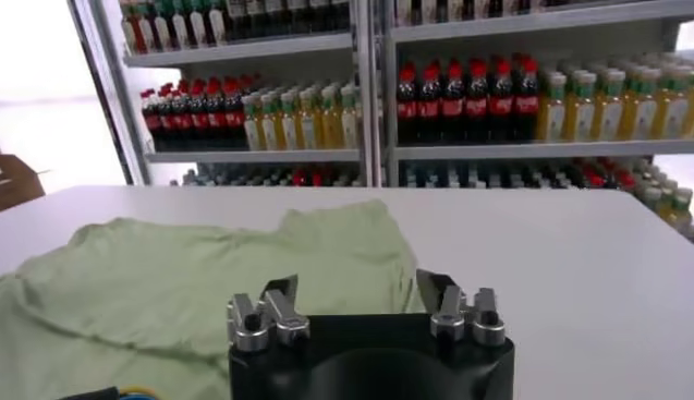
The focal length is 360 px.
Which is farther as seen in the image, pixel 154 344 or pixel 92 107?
pixel 92 107

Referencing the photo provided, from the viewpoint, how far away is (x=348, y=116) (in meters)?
1.19

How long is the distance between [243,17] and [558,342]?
1.26 meters

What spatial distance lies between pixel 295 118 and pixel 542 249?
95.5cm

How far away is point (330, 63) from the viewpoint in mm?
1433

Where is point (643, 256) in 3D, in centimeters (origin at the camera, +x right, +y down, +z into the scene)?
(35.8, 6.8, 42.9)

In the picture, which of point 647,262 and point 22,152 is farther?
point 22,152

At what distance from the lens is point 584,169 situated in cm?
116.3

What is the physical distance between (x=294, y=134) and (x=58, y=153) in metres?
2.09

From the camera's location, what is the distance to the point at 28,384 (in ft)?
1.08

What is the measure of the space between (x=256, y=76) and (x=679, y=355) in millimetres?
1453

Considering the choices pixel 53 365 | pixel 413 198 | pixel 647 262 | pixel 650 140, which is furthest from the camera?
pixel 650 140

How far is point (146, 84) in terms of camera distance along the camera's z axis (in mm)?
2068

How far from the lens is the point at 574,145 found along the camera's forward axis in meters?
1.04

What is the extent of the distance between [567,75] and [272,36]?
36.46 inches

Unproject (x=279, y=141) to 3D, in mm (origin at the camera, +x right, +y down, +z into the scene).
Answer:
(-240, -209, 1290)

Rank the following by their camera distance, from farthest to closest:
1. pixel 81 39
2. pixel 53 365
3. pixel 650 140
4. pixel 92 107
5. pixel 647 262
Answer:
pixel 92 107 > pixel 81 39 > pixel 650 140 > pixel 647 262 > pixel 53 365

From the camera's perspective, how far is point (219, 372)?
0.32 m

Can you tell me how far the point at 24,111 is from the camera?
7.723ft

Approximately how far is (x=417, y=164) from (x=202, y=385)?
3.883ft

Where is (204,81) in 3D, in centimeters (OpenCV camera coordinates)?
(-58.6, -48.7, 149.0)

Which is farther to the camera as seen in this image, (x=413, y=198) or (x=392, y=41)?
(x=392, y=41)

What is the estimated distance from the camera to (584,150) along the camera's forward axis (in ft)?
3.40
